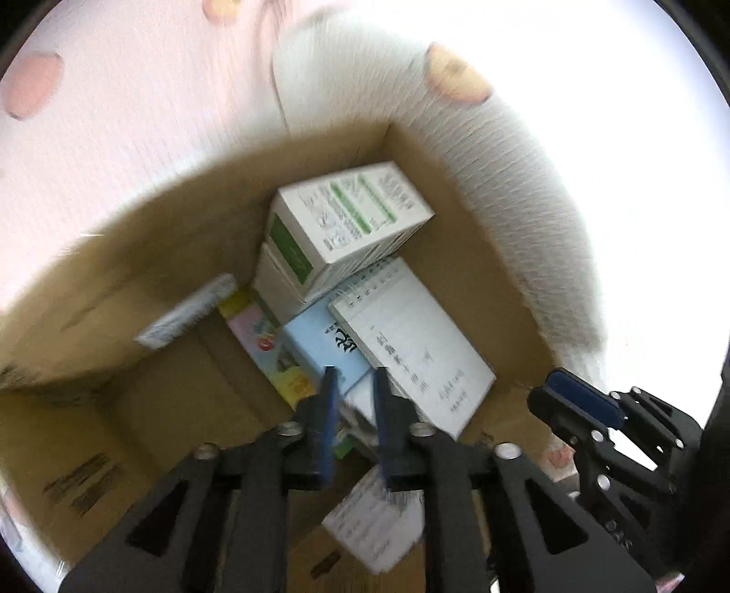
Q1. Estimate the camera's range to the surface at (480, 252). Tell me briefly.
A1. Measured from the camera, the surface at (480, 252) is 0.198m away.

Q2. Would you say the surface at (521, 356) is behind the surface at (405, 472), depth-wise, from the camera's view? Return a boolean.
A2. True

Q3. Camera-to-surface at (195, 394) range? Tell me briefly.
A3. The camera depth at the surface at (195, 394) is 0.222m.

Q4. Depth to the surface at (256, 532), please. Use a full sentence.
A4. The estimated depth of the surface at (256, 532) from the camera is 0.038m.

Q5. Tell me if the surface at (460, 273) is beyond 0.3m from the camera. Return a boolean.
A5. False

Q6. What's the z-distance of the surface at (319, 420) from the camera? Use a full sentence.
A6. By my estimate, the surface at (319, 420) is 0.081m from the camera.

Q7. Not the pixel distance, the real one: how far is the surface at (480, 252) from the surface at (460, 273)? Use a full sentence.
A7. Measured in 3D, the distance from the surface at (480, 252) to the surface at (460, 273) is 0.023m.

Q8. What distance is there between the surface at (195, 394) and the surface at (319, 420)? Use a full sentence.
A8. Going straight from the surface at (195, 394) to the surface at (319, 420) covers 0.208m.

